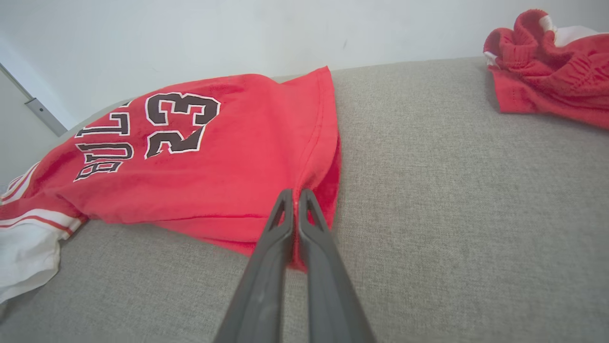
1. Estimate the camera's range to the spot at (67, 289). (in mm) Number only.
180
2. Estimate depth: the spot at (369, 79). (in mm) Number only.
295
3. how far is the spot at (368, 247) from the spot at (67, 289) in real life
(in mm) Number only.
242
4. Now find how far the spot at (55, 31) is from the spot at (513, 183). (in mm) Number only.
1134
